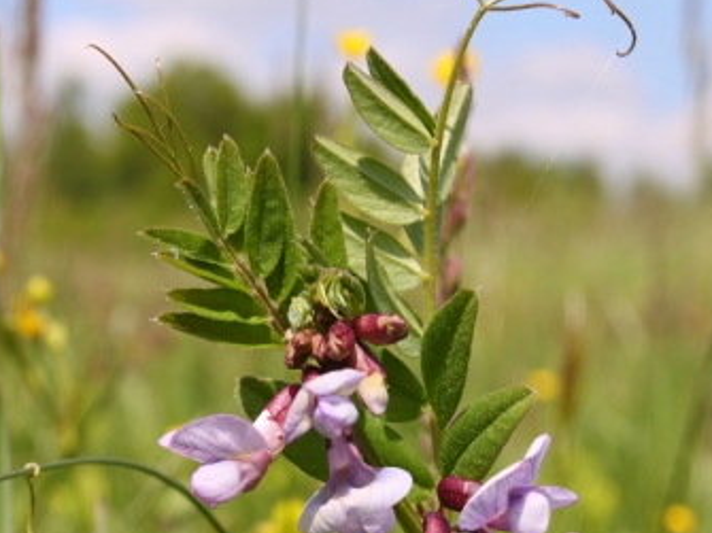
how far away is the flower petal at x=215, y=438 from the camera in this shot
198mm.

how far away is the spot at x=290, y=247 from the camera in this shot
215mm.

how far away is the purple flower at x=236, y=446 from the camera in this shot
199mm.

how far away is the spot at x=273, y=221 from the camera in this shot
214mm.

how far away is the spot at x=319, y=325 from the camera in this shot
202mm.

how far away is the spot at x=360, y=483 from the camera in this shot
198mm.

